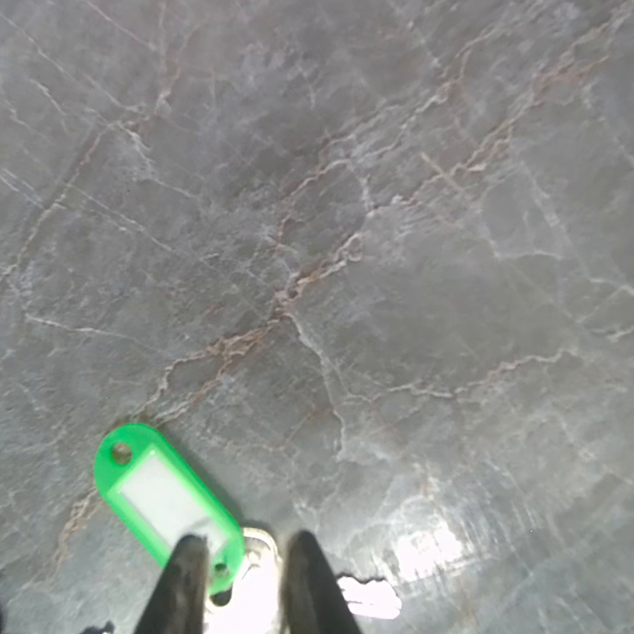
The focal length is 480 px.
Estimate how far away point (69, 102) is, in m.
0.133
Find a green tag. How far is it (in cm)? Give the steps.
Position in the image: (153, 491)
Endpoints: (106, 437), (232, 582)
Apparent size = sqrt((232 - 106)^2 + (582 - 437)^2) = 192 px
Real size: about 5.0 cm
Distance from the camera = focal length * real size / apparent size = 480 * 5.0 / 192 = 12.5 cm
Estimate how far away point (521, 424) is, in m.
0.128
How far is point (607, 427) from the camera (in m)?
0.127
